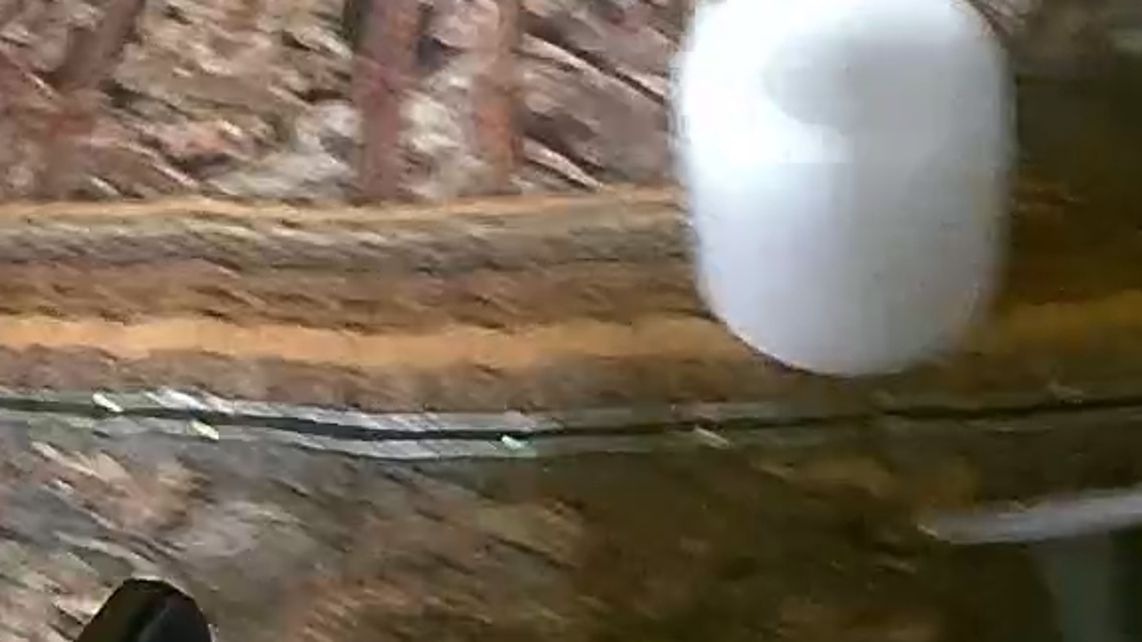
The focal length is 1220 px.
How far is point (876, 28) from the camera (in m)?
0.23
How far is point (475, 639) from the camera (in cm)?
22.8
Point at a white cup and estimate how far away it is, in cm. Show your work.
Location: (843, 98)
Edges: (676, 169), (1011, 156)
Apparent size = sqrt((1011 - 676)**2 + (169 - 156)**2) = 335 px
Actual size ~ 6.4 cm
Distance = focal length * actual size / apparent size = 1220 * 6.4 / 335 = 23.3 cm
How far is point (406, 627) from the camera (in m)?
0.23
